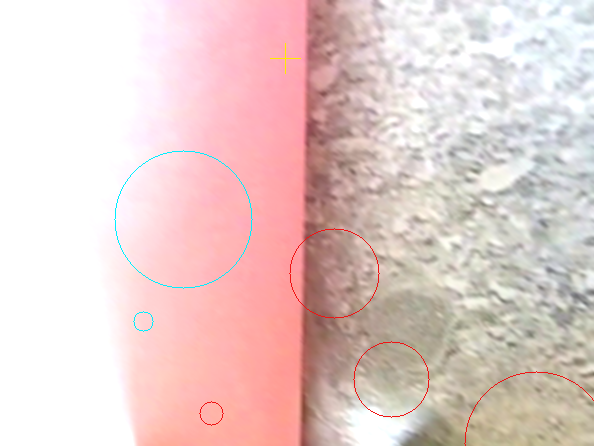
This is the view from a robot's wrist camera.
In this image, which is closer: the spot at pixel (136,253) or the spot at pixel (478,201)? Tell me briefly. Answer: I'd say the spot at pixel (478,201).
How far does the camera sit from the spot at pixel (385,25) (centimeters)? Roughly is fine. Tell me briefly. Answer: I'd estimate 7 cm.
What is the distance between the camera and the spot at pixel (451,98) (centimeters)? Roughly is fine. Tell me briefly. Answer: The spot at pixel (451,98) sits about 7 cm away.
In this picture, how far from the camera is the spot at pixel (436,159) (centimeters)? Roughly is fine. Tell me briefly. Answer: 8 cm or so.
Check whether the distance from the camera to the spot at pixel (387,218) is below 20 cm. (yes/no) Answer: yes
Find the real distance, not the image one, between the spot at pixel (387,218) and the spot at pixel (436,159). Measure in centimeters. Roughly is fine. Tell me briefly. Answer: That's roughly 1 cm.
